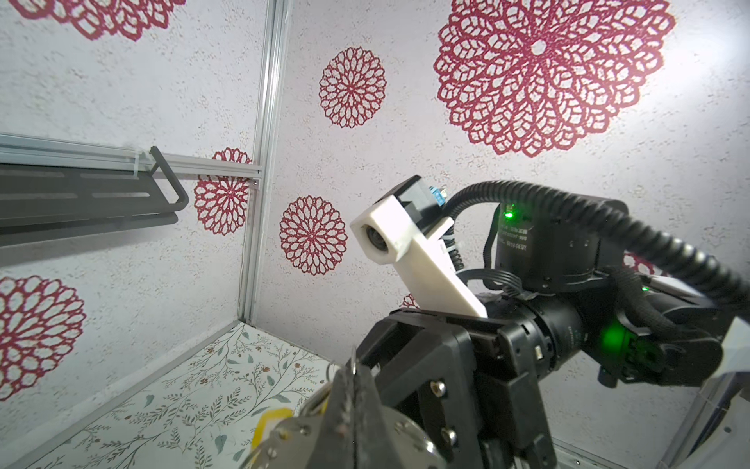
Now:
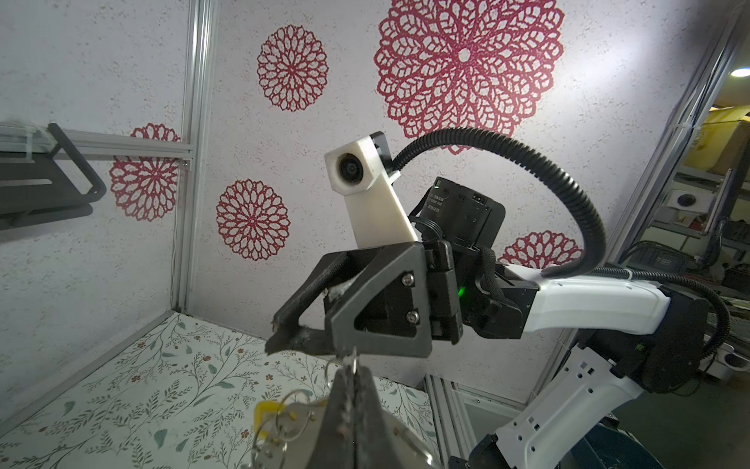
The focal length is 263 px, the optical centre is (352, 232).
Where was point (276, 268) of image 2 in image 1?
[333, 283]
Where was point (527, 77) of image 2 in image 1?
[624, 60]
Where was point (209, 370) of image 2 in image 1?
[268, 382]
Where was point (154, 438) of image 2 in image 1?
[214, 443]
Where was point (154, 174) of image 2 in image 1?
[229, 192]
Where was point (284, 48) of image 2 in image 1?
[344, 69]
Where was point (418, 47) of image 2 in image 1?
[483, 48]
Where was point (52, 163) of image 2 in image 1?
[151, 179]
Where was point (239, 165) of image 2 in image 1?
[301, 182]
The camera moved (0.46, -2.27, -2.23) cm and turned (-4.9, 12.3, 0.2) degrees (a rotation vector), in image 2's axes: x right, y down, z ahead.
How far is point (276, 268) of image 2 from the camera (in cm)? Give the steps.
Match in image 1: (333, 283)
Lens distortion: small
Corrected for the turn = (333, 283) rotated by (4.9, -12.3, -0.2) degrees = (275, 262)
Parallax in y = 262 - 268 = -6 px, too small to triangulate
Estimated depth: about 73.0 cm
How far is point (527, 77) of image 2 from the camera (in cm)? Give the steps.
Match in image 1: (624, 60)
Lens distortion: small, but non-square pixels can throw off triangulation
Estimated depth: about 55.4 cm
